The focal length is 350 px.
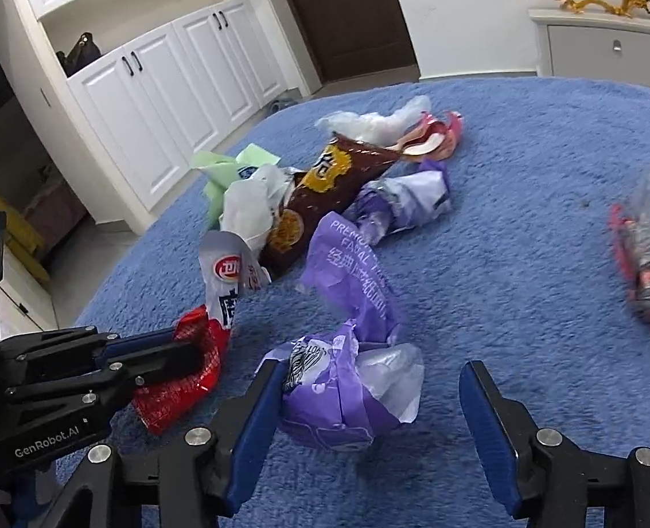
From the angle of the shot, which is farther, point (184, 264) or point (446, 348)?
point (184, 264)

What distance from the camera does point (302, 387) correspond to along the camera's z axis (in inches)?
4.21

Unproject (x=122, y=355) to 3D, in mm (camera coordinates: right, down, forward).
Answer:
(-104, 44, 153)

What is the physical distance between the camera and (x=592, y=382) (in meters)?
0.103

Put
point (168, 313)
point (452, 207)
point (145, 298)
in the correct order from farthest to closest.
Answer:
point (145, 298) → point (168, 313) → point (452, 207)

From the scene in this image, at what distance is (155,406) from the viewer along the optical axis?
0.507 feet

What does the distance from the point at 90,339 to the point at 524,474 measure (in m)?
0.215

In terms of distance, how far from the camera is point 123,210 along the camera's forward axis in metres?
1.719

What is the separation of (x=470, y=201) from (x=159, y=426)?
22.3cm

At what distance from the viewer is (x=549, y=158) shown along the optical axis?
0.204m

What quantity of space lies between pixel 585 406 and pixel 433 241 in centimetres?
12.1

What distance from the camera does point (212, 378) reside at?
6.78 inches

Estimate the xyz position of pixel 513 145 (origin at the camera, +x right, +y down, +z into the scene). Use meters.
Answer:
(0.139, -0.091, 0.228)

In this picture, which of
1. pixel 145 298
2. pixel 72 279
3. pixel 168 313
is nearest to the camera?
pixel 168 313

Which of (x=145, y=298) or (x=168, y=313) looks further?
(x=145, y=298)

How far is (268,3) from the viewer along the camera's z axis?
1985 mm

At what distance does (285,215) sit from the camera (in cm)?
20.9

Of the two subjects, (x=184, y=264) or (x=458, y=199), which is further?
(x=184, y=264)

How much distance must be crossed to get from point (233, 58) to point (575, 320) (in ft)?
8.095

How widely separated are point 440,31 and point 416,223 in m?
1.668

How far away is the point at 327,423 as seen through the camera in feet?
0.335

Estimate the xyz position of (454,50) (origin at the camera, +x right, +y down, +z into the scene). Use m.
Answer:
(0.586, -1.048, 1.402)

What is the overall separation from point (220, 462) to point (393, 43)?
2.550 m
